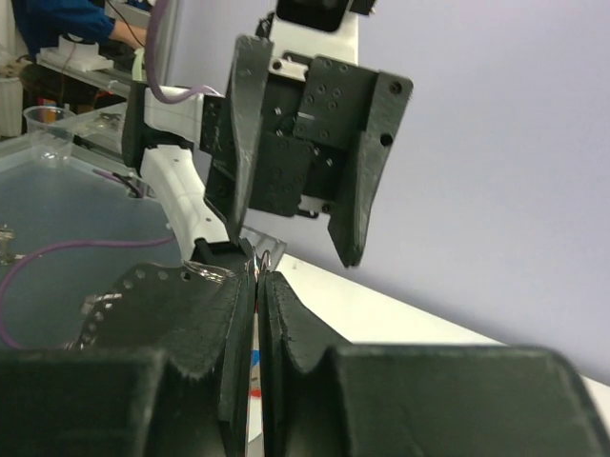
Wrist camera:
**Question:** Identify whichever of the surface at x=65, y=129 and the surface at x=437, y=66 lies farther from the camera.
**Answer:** the surface at x=65, y=129

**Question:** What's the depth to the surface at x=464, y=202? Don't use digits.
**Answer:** sixty-seven centimetres

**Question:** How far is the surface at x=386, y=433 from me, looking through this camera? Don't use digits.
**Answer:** three centimetres

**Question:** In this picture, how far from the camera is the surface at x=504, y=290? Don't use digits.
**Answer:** seventy-three centimetres

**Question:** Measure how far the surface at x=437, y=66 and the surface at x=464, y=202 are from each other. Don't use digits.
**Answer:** twenty-one centimetres

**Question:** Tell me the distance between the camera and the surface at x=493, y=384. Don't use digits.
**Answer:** four centimetres

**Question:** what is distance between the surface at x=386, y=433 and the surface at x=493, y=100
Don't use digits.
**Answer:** sixty-five centimetres

